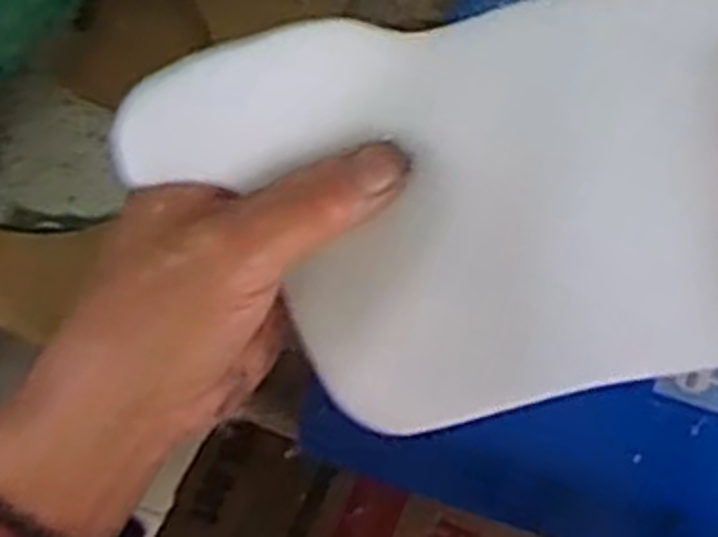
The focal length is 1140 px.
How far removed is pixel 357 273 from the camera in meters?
0.361

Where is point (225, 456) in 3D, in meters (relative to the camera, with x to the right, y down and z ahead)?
(-0.070, 0.099, 0.612)

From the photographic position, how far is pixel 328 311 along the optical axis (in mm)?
363

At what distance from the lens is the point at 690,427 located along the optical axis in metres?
0.503

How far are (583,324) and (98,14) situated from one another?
34.4 cm

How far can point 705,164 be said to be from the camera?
0.342 m

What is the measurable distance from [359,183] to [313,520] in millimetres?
286

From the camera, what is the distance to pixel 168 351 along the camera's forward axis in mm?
344

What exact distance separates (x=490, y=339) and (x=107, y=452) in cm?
12.2

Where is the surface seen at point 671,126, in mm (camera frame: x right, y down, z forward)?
(95, -43, 341)

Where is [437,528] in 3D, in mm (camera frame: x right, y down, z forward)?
(40, 133, 586)

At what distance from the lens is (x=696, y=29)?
1.101 ft

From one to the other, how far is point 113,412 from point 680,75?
0.198m

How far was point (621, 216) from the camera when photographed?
34.7 cm

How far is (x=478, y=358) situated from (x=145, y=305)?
103 millimetres

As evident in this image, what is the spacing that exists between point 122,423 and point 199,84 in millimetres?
104

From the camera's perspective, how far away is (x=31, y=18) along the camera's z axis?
0.449m

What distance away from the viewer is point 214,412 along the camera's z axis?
0.368m
